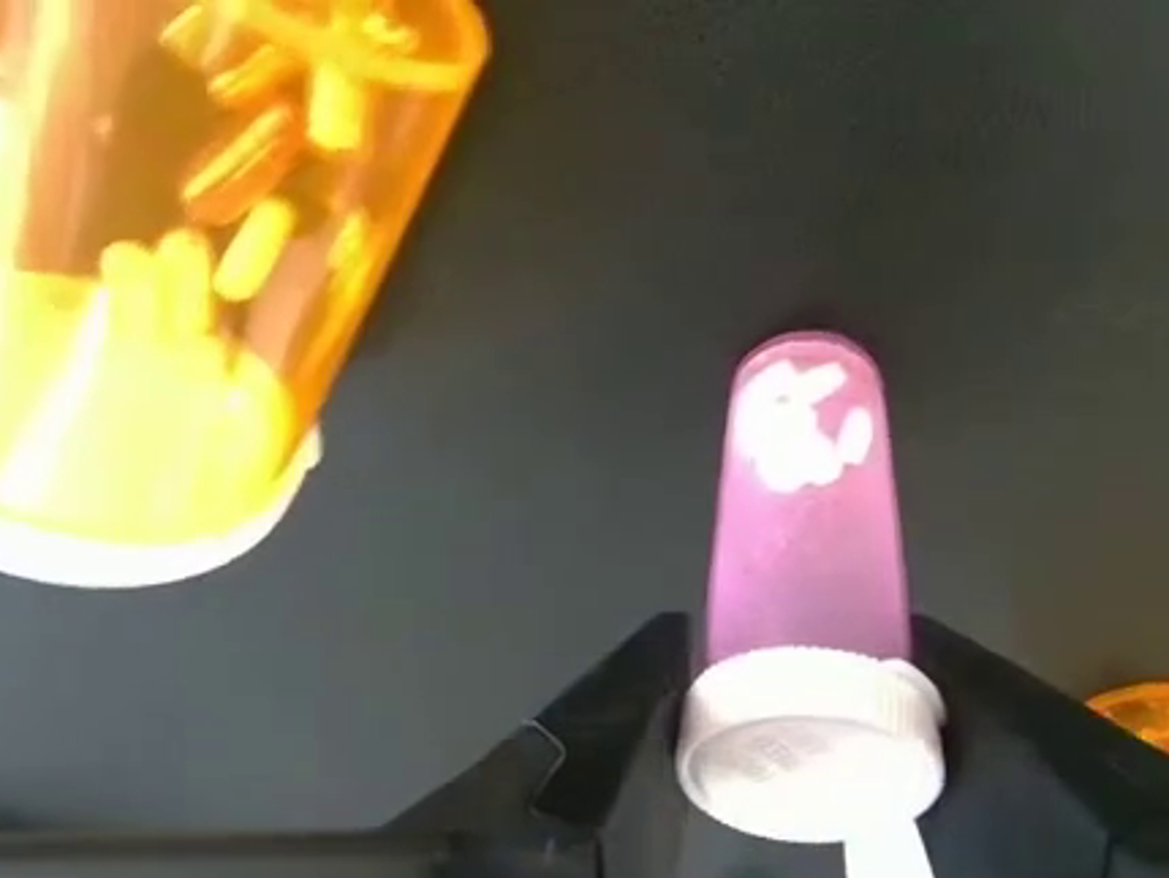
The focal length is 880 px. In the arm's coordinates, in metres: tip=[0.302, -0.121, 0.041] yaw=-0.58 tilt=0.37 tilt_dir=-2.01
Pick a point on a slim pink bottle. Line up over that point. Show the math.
Slim pink bottle: at (803, 555)
Spot straight below the gripper: (796, 650)
Error right in the image ≈ 0.000 m
Error up in the image ≈ 0.019 m
Image right, in the arm's axes = (cos(yaw), sin(yaw)) = (cos(-0.58), sin(-0.58)) = (0.836, -0.548)
Image up, in the arm's axes = (-sin(yaw), cos(yaw)) = (0.548, 0.836)
Move = error right × image right + error up × image up = 0.000 × (0.836, -0.548) + 0.019 × (0.548, 0.836) = (0.010, 0.016) m
Goal = tip + move = (0.302, -0.121) + (0.010, 0.016) = (0.312, -0.105) m
Length of the move = √(0.010² + 0.016²) = 0.019 m
Lined up to begin with (within 0.02 m)? 0.019 < 0.02, so yes
